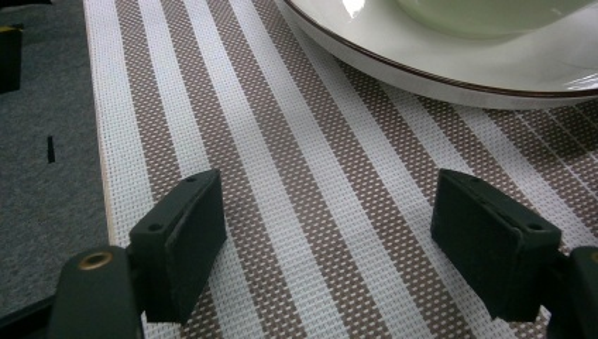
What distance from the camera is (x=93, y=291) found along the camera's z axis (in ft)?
0.172

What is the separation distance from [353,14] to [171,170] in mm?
113

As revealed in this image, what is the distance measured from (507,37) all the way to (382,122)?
86 millimetres

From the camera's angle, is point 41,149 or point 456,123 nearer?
point 456,123

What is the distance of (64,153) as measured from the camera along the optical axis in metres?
0.900

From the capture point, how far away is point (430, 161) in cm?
11.7

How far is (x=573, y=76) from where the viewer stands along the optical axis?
0.131 m

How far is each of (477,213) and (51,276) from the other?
3.147ft

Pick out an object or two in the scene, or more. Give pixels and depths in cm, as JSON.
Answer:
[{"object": "white plate", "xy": [452, 69], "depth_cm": 13.9}]

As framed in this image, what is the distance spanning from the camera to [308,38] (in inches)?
5.89

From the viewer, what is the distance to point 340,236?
10.3 centimetres

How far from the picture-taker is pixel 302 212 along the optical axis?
10.7 cm

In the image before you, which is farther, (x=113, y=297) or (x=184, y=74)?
(x=184, y=74)

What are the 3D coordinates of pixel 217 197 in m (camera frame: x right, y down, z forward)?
(-0.023, 0.008, 0.086)

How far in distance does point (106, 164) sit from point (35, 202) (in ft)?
3.167

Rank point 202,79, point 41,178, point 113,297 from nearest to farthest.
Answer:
1. point 113,297
2. point 202,79
3. point 41,178

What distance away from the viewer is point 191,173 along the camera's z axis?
0.114 metres

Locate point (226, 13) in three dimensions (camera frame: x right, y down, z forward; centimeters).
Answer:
(-3.8, -8.1, 15.8)
